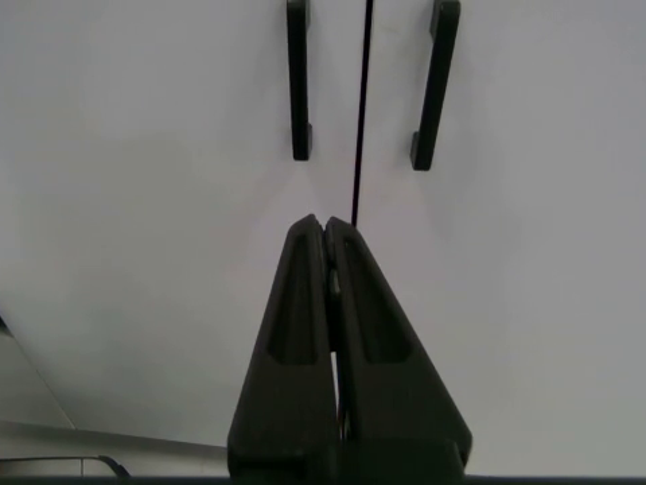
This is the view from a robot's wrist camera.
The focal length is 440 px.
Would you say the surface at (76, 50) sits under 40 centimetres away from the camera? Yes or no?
Yes
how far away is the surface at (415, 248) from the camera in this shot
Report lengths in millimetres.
Approx. 387 millimetres
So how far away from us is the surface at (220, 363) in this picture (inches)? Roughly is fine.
Approx. 20 inches
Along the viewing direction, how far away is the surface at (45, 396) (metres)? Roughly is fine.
Approx. 0.60 metres
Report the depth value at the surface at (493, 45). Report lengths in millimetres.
Approx. 273 millimetres
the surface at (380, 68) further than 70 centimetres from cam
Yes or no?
No
